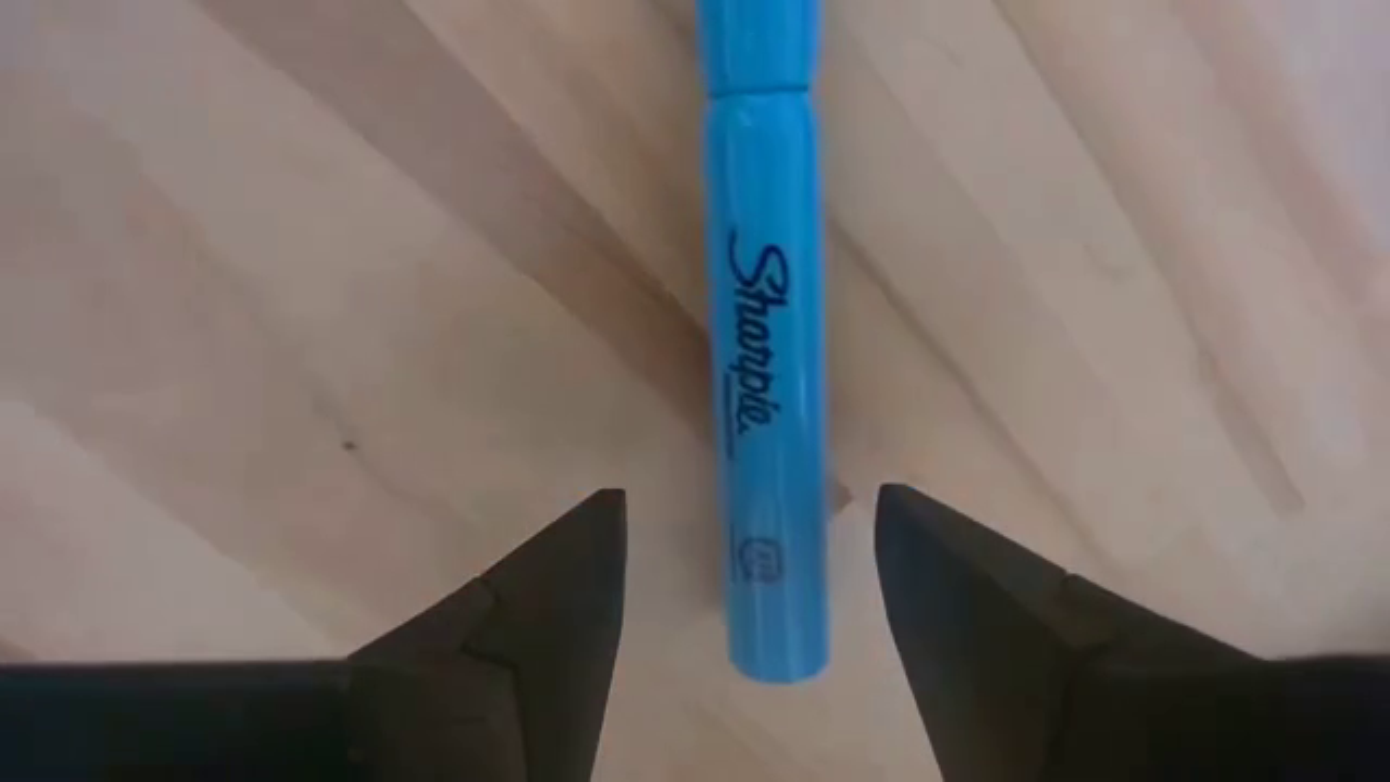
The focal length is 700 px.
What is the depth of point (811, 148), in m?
0.10
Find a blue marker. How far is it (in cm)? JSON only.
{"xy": [761, 31], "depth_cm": 9.0}
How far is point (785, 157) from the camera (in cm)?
9.5
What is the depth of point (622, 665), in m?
0.14
